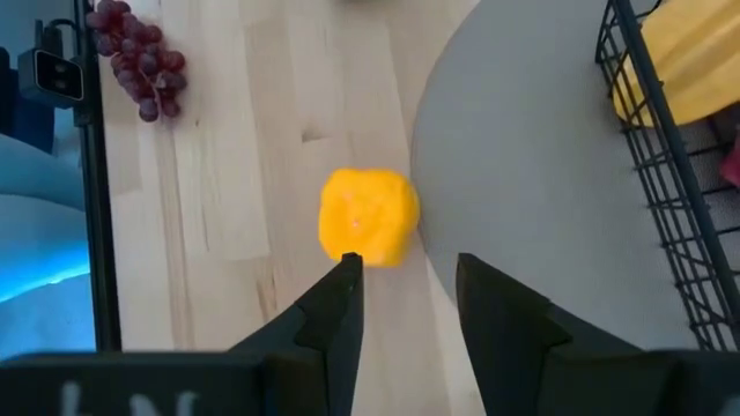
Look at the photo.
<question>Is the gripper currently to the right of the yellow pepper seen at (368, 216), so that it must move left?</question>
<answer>yes</answer>
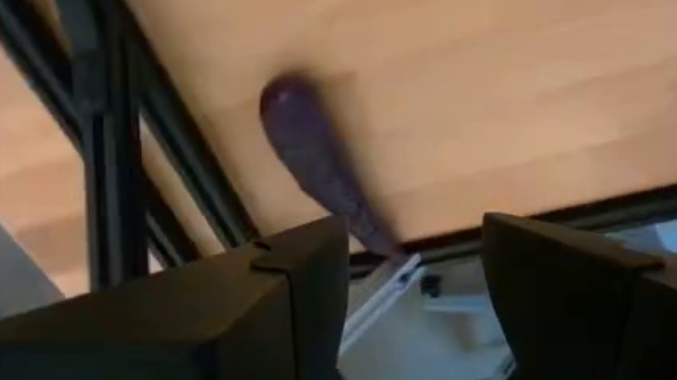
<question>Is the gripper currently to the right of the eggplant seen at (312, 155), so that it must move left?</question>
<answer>yes</answer>
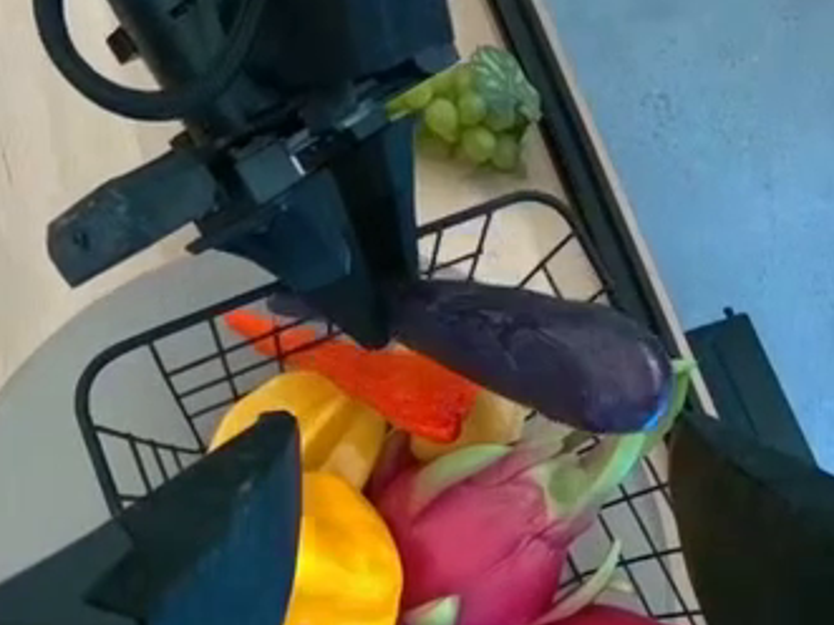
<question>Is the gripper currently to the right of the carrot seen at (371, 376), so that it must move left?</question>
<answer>yes</answer>
